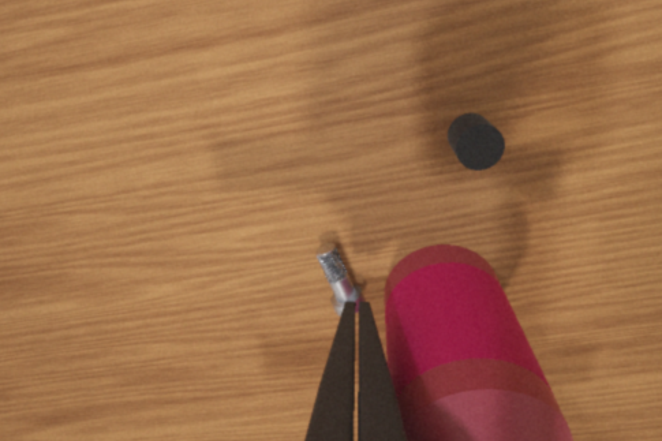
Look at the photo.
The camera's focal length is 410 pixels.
fingertip-to-bottle at (471, 387) lateral offset:
Right 3.3 centimetres
fingertip approach distance the bolt:
2.2 centimetres
TCP to the cap along tool axis:
1.4 centimetres
gripper-closest of pixel (311, 157) and pixel (156, 123):
Pixel (311, 157)
finger alignment to the cap:
Right 4.4 centimetres, then up 6.7 centimetres
